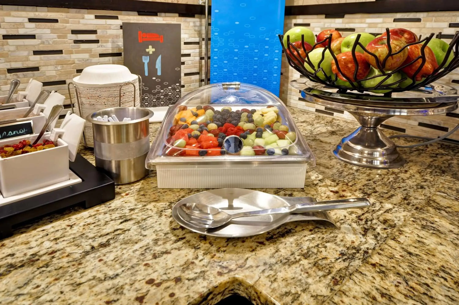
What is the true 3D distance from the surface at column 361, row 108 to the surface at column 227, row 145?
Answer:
My estimate is 25.4 cm.
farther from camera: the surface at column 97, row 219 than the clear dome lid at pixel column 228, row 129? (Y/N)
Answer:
N.
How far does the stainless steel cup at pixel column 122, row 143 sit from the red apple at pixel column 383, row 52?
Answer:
It comes to 46.7 cm.
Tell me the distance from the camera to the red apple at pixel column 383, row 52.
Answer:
Maybe 75.3 cm.
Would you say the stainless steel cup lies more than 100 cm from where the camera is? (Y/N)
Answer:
N.
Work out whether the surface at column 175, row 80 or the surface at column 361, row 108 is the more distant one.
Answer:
The surface at column 175, row 80, I'd say.
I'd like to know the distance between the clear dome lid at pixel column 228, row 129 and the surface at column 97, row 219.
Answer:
My estimate is 28.3 cm.
